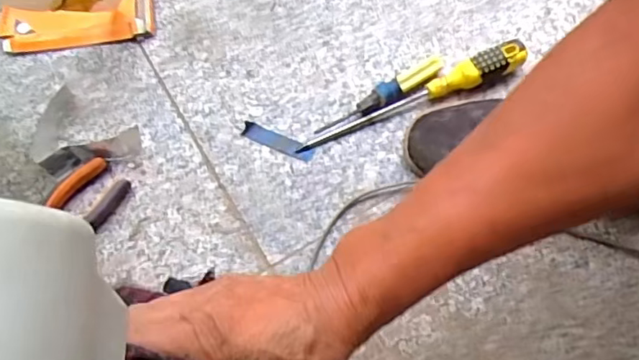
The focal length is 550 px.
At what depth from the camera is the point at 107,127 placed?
21.45 inches

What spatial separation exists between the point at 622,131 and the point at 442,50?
349 mm

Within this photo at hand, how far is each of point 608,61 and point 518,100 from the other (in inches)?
1.74

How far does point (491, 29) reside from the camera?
593 millimetres

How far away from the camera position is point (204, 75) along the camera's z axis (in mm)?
566

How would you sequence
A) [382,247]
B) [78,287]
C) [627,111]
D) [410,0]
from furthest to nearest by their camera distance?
1. [410,0]
2. [382,247]
3. [627,111]
4. [78,287]

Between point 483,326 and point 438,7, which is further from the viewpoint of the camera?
point 438,7

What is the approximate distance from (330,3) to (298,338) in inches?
16.60

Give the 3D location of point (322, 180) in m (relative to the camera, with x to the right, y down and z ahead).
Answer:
(0.002, 0.000, 0.525)

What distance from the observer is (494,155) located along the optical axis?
0.277 metres

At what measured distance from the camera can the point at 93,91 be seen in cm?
55.6

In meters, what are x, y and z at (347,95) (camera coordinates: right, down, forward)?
(0.028, -0.086, 0.561)

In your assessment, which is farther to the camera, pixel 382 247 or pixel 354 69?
pixel 354 69

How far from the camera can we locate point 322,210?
1.684ft

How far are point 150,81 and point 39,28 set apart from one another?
0.425ft

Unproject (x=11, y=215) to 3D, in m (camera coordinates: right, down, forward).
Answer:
(-0.085, 0.010, 0.153)

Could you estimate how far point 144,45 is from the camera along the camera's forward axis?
1.890 feet

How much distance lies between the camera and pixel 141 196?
1.696ft

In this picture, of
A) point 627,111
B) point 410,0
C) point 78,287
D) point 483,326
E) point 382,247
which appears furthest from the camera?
point 410,0

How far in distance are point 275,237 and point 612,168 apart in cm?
30.7

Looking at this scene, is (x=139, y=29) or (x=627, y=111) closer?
(x=627, y=111)

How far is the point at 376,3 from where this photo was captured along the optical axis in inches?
23.86

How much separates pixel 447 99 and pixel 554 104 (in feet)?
0.979
